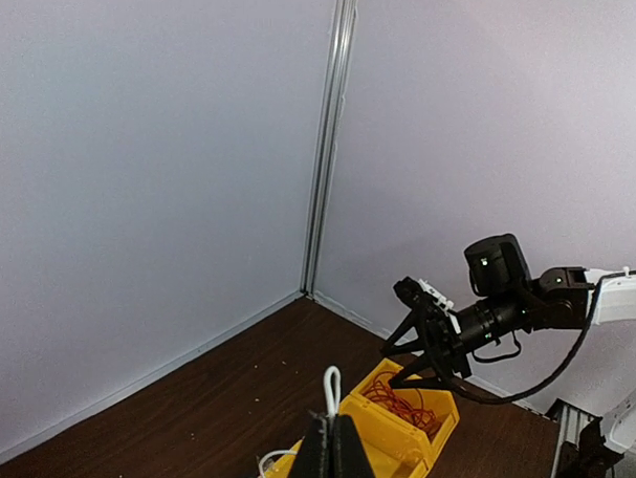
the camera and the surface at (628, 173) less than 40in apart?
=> Yes.
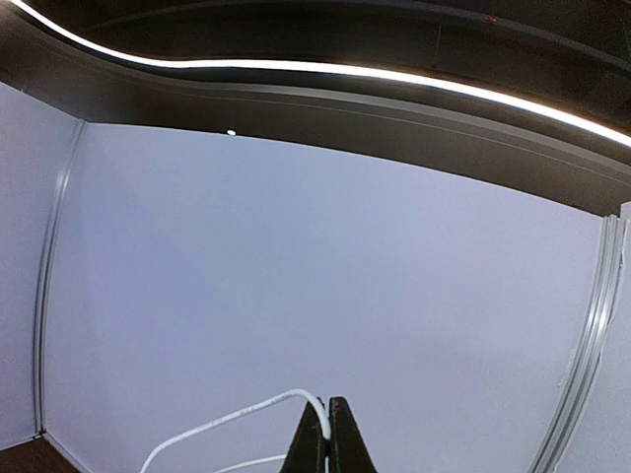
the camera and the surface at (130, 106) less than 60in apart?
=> No.
